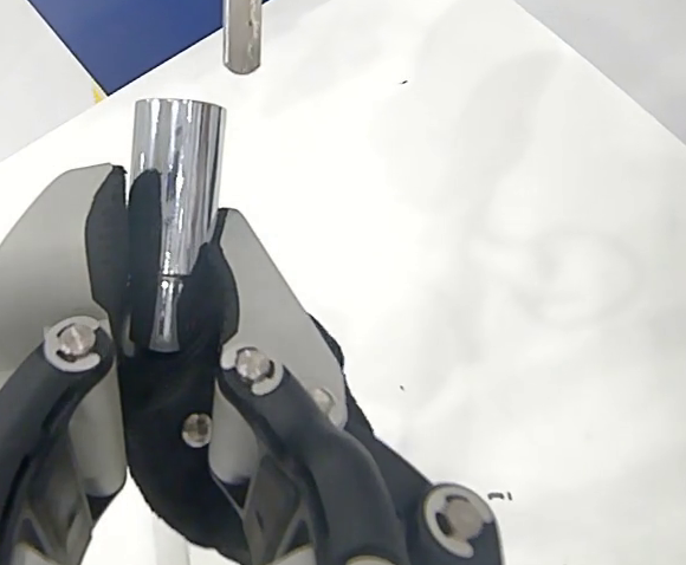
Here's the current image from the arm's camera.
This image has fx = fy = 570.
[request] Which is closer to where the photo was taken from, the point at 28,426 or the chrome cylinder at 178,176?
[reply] I'd say the point at 28,426.
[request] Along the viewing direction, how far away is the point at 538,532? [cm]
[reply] I'd say 34.4 cm.
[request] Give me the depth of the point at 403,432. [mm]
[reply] I'd estimate 381 mm.
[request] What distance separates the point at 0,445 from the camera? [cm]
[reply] Depth: 6.7 cm.
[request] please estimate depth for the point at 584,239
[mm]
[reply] Depth: 408 mm.
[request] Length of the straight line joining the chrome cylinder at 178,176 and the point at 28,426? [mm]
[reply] Looks like 54 mm.
